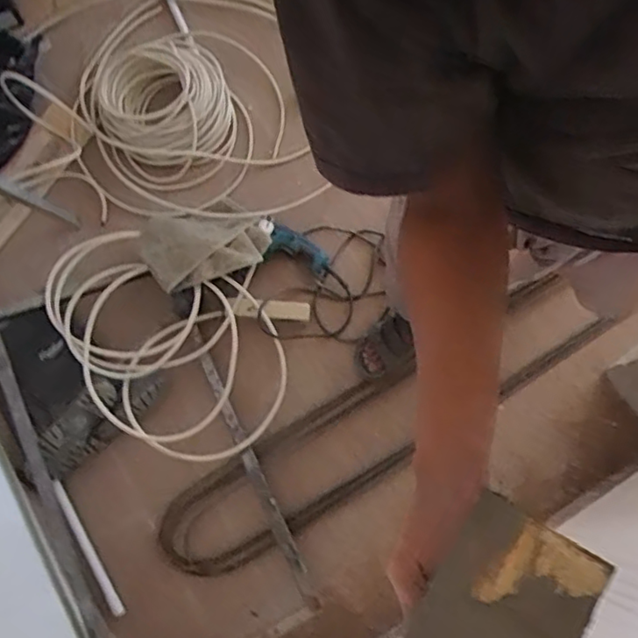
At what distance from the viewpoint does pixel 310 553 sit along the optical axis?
1345 millimetres

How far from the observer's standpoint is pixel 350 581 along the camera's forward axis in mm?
1336

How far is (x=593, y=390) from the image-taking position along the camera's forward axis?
146.1 centimetres

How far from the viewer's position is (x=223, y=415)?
1.361 m

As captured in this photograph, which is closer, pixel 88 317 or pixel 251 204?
pixel 88 317

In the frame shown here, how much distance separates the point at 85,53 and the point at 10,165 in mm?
385

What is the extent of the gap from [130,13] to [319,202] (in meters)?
0.799

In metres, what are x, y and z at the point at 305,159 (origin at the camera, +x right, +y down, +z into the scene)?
(-0.035, -0.412, 1.563)

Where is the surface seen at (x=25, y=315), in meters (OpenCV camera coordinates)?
(-0.675, -0.007, 1.397)

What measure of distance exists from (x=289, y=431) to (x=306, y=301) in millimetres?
316

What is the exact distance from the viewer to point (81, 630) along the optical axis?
1.200 m

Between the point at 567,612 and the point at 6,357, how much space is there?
4.386 feet

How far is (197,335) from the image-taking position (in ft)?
4.623

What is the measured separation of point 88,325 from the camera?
1.356 m

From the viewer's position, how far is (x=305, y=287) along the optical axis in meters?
1.494

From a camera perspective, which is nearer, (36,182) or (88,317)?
(88,317)

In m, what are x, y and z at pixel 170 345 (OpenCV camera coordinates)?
(-0.341, 0.061, 1.394)

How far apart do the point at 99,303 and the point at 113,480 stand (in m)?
0.411

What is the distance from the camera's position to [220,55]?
64.66 inches

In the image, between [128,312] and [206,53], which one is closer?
[128,312]

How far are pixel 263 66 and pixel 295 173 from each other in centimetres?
35.6
